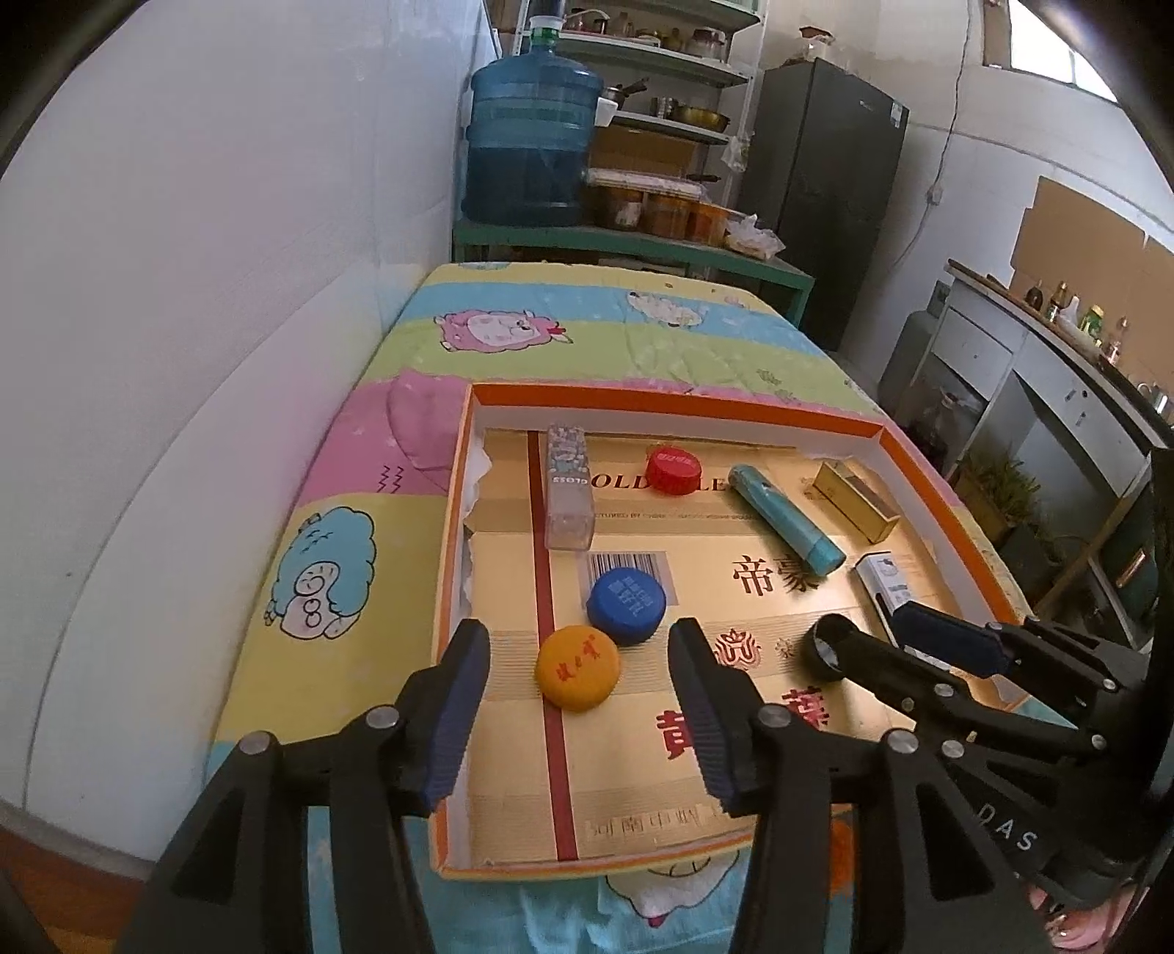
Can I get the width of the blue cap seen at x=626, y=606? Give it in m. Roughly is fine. Approximately 0.03 meters
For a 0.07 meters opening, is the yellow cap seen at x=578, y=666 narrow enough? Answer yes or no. Yes
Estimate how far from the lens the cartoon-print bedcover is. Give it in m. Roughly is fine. Approximately 0.38 meters
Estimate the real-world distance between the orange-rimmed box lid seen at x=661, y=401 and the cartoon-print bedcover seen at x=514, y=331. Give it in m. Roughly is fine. Approximately 0.19 meters
